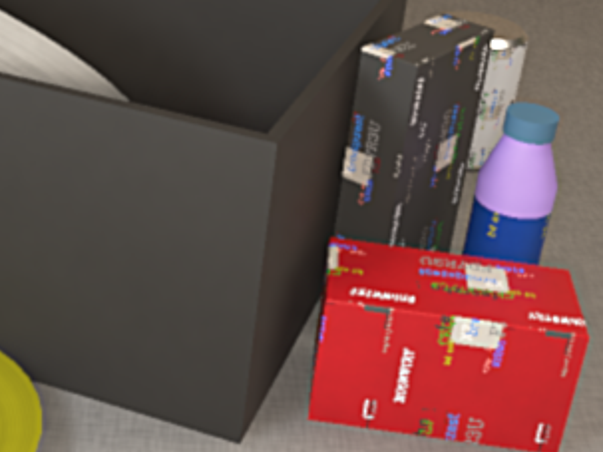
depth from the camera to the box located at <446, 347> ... 58.9 cm
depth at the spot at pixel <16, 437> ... 55.4 cm
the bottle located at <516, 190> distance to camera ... 66.3 cm
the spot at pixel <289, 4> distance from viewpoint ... 79.3 cm
